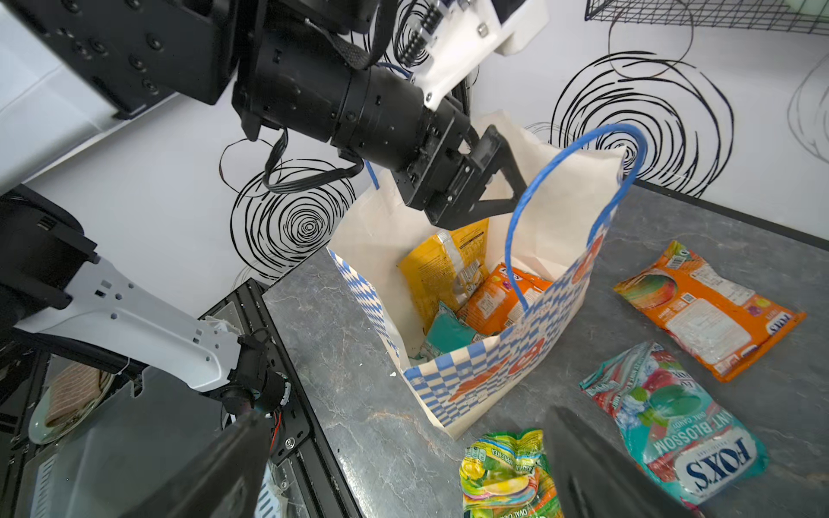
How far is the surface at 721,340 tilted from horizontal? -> ~18 deg
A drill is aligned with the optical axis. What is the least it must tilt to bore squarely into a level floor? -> ~41 deg
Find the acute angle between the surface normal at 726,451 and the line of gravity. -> ~18 deg
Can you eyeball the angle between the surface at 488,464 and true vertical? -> ~68 deg
